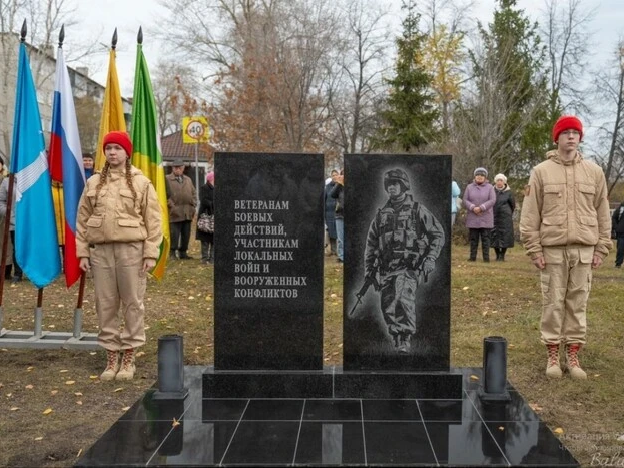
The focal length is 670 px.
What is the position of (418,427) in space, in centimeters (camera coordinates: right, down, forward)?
(71, 129, 445)

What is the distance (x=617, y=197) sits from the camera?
2188 inches

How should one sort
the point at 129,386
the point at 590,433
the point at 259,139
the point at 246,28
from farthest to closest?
the point at 246,28, the point at 259,139, the point at 129,386, the point at 590,433

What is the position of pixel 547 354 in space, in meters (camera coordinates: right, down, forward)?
(2.32, 1.19, 6.57)

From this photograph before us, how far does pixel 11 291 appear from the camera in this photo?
10.1 meters

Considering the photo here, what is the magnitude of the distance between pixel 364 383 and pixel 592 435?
1.65 m

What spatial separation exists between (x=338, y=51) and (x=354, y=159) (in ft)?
87.8

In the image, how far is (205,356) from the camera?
678 cm

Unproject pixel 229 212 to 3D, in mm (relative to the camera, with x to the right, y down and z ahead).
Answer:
(-634, -163, 5194)

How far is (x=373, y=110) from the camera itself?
4018 cm

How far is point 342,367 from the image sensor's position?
5.32 meters

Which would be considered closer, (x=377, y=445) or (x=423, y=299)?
(x=377, y=445)

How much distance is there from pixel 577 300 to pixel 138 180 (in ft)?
13.0

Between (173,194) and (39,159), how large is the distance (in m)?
5.94

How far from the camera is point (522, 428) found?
14.6 ft

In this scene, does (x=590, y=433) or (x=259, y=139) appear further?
(x=259, y=139)

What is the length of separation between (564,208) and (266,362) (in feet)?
9.23

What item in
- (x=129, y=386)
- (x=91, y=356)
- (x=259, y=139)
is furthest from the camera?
(x=259, y=139)

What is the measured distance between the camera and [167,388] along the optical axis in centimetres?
517

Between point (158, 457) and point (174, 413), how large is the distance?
824mm

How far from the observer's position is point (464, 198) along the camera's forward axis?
44.3 feet

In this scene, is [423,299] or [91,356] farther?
[91,356]

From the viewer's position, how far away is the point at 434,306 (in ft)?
17.2
